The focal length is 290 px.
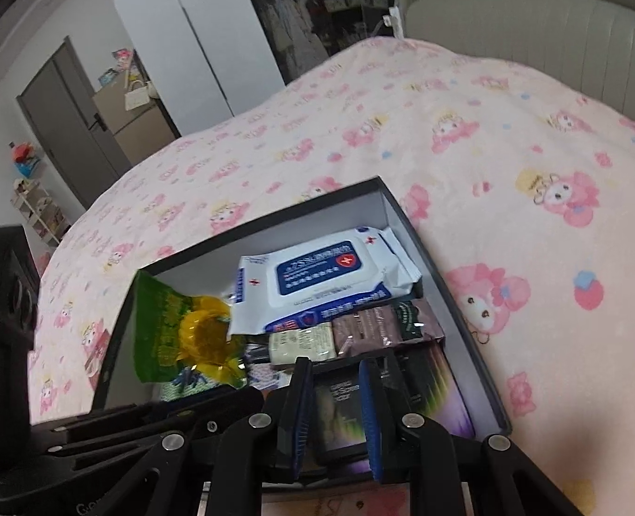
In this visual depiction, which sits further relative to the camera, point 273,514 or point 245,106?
point 245,106

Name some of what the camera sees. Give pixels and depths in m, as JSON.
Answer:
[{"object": "dark box", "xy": [339, 411], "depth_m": 0.182}]

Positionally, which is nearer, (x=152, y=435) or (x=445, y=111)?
(x=152, y=435)

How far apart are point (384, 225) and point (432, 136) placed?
209mm

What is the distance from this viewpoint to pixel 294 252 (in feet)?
0.927

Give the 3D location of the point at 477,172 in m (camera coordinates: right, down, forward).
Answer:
(0.189, -0.109, 0.298)

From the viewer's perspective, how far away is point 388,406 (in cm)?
8.1

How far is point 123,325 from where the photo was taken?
9.80 inches

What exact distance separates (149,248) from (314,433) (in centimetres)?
51.6

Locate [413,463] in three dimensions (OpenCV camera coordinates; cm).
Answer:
(2.5, 5.3, 5.8)

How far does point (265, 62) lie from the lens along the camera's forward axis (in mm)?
1498

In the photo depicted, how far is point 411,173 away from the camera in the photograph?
371mm

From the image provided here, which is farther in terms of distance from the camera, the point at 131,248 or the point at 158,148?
the point at 158,148

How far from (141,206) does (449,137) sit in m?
0.794

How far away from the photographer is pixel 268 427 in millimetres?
72

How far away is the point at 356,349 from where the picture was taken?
19.5 cm

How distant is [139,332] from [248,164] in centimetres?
50.0

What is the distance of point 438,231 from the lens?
0.930 feet
